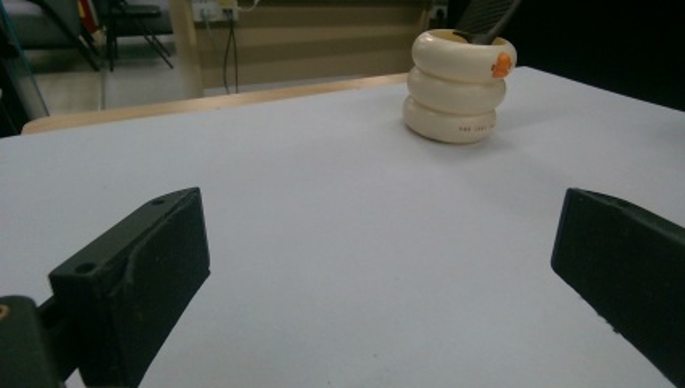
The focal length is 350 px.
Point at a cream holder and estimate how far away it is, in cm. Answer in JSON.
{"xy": [454, 80], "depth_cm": 33.5}
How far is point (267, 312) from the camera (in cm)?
18.6
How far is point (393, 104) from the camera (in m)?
0.466
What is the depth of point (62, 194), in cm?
25.8
